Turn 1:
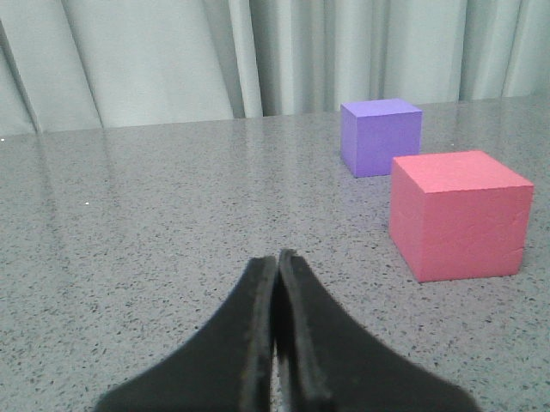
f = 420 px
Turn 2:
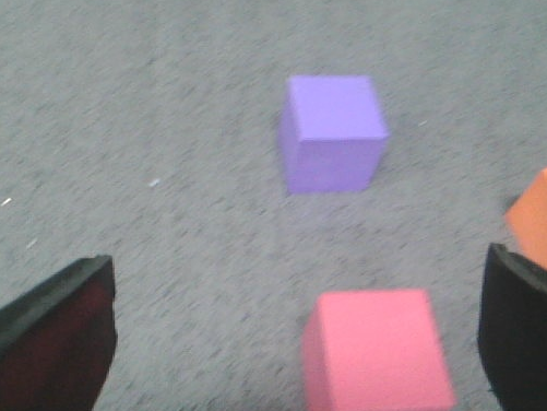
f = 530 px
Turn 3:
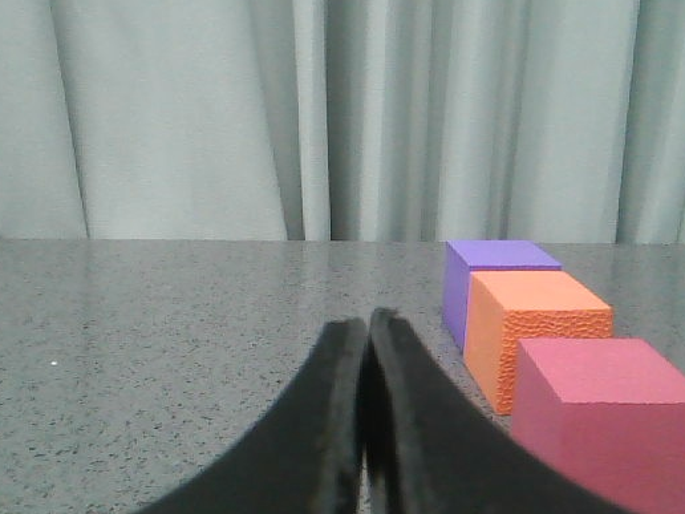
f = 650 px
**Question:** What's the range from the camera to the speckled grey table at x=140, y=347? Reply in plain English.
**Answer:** It's 424 mm away.

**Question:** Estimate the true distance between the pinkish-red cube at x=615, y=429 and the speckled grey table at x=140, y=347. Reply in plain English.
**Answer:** They're about 290 mm apart.

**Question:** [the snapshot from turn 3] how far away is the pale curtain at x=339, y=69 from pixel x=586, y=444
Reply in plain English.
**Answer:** Approximately 474 mm.

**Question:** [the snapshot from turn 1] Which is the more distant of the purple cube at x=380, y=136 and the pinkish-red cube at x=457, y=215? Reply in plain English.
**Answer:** The purple cube is deeper.

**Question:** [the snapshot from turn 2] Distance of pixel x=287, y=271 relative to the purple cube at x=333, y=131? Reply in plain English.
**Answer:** About 97 mm.

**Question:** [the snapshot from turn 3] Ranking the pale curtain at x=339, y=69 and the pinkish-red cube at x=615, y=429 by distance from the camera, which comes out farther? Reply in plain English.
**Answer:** It would be the pale curtain.

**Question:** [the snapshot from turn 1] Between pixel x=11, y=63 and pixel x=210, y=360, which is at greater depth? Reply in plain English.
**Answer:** My answer is pixel x=11, y=63.

